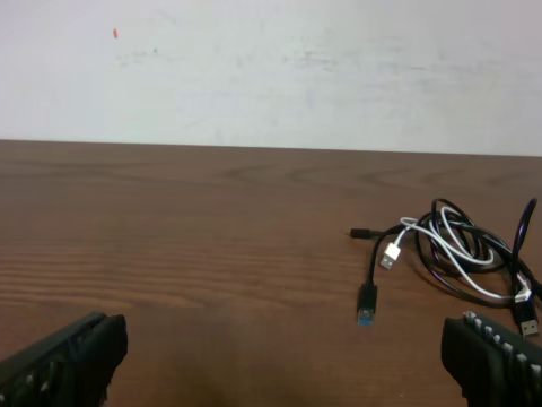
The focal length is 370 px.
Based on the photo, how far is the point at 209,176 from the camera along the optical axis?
0.521 metres

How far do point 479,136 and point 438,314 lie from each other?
0.415 meters

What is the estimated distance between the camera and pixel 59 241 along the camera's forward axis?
39.0cm

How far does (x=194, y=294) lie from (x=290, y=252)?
0.108 metres

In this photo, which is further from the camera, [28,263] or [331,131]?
[331,131]

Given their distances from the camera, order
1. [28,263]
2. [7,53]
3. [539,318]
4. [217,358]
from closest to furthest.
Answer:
[217,358] → [539,318] → [28,263] → [7,53]

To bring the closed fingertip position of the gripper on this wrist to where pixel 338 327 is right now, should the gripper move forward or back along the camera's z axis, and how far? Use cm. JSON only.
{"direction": "forward", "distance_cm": 20.9}

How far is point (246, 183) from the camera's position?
50.8 cm

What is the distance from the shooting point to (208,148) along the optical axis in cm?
60.6

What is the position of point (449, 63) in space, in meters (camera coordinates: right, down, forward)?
(0.274, -0.213, 0.546)

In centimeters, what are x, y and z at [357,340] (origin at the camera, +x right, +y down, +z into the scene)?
(7.0, 11.1, 29.2)

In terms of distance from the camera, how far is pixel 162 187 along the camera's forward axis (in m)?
0.494

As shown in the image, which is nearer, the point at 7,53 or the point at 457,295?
the point at 457,295

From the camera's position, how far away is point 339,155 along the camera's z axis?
23.75 inches

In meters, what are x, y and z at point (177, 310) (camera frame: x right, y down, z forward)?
(-0.079, 0.091, 0.315)

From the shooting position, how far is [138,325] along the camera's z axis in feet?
0.987

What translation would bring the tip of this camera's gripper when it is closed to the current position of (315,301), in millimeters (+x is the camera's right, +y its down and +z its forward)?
(37, 53, 231)

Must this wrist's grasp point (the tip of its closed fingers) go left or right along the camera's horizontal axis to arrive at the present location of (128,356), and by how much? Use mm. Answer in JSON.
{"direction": "left", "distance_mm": 109}

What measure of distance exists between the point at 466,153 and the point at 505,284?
337 millimetres

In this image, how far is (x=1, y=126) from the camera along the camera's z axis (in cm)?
59.0

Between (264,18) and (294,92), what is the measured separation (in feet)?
0.364

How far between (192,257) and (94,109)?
0.345 metres

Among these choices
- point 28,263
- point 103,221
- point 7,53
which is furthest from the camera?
point 7,53

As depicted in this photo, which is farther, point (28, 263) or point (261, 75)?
point (261, 75)

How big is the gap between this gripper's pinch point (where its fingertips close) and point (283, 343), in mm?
208

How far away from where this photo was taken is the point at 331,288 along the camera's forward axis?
13.42 inches

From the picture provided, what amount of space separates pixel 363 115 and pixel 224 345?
43.2 centimetres
